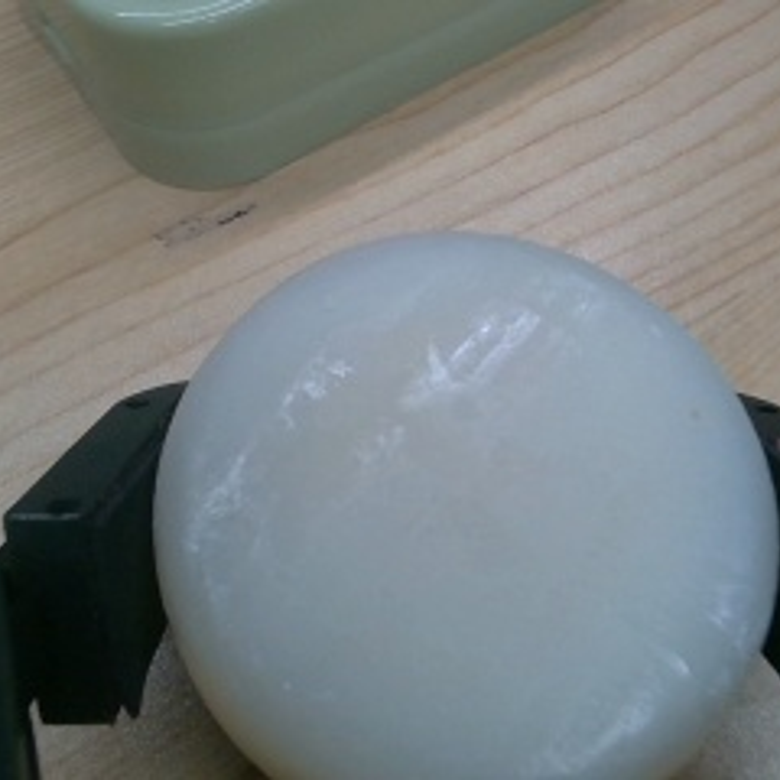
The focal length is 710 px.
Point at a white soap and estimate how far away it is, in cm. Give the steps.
Location: (469, 511)
Edges: (157, 507), (775, 507)
Apparent size = 775 - 157 = 618 px
Real size ~ 5.6 cm
Distance from the camera = focal length * real size / apparent size = 710 * 5.6 / 618 = 6.4 cm
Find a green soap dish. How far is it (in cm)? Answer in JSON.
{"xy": [225, 82], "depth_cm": 11.8}
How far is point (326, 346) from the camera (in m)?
0.07
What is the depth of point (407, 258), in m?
0.07
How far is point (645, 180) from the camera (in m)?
0.13
